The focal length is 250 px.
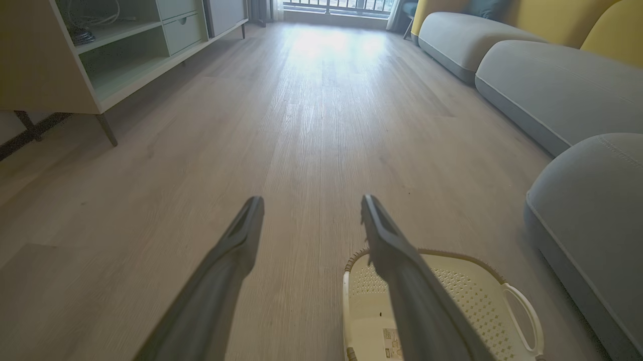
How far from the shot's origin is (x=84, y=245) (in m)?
0.61

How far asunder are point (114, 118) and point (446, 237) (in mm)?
1411

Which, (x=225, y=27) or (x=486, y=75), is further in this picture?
(x=225, y=27)

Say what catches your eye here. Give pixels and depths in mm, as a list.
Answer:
- basket (467,296): 487 mm

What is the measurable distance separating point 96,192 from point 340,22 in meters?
3.40

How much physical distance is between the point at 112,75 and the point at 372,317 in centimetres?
128.0

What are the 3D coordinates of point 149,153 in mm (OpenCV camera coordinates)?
(-632, -79, 913)

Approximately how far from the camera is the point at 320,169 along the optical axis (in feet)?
2.94

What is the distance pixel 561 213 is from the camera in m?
0.55

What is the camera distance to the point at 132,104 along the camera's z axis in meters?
1.19

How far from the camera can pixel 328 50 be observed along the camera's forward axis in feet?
7.33

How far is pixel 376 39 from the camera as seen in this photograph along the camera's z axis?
2701mm

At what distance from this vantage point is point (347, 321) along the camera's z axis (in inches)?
14.07

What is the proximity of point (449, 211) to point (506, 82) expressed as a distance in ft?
3.29

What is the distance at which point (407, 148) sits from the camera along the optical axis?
3.418ft

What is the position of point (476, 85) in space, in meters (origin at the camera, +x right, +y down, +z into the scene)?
(1.015, -0.573, 1.557)

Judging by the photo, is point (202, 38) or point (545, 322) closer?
point (545, 322)

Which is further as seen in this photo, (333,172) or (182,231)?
(333,172)
